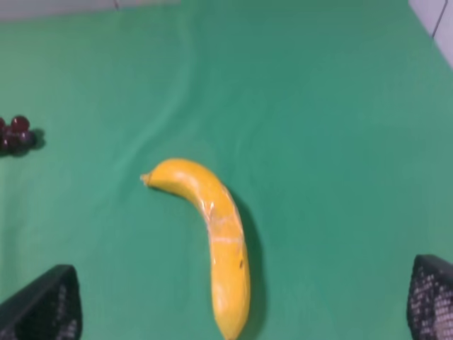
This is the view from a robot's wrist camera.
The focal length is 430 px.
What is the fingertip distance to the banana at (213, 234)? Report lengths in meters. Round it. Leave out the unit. 0.25
